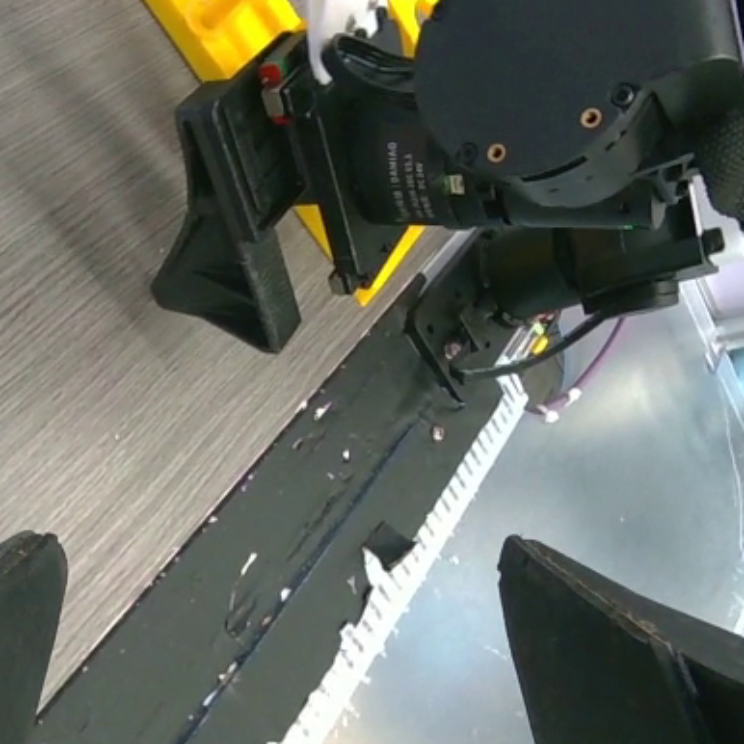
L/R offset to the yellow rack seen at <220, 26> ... left by 3.2 centimetres
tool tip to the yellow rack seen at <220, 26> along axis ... 31.9 centimetres
